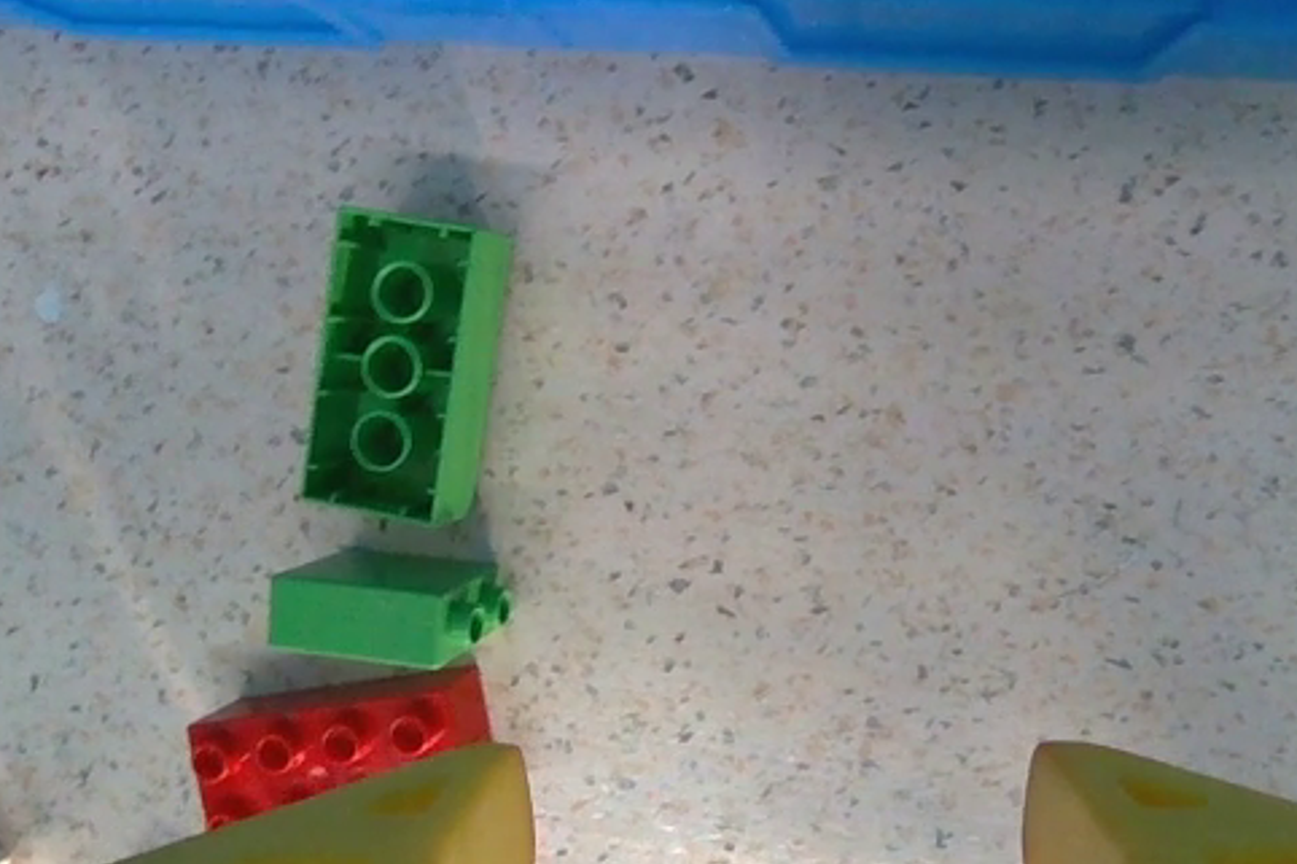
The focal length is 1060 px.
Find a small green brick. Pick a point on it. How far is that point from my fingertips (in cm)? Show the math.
Where the fingertips would meet: pixel (775, 798), depth ≈ 9.3 cm
Small green brick: pixel (380, 606), depth ≈ 21.5 cm
Forward = object depth - fingertip depth = 21.5 - 9.3 = 12.2 cm
Right of the fingertips ≈ -7.9 cm
Down from the fingertips ≈ 0.6 cm
Distance = sqrt(forward^2 + right^2 + down^2) = sqrt(12.2^2 + (-7.9)^2 + 0.6^2) = 14.5 cm
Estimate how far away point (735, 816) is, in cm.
23.9
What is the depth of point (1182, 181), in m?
0.218
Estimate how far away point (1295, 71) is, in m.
0.184
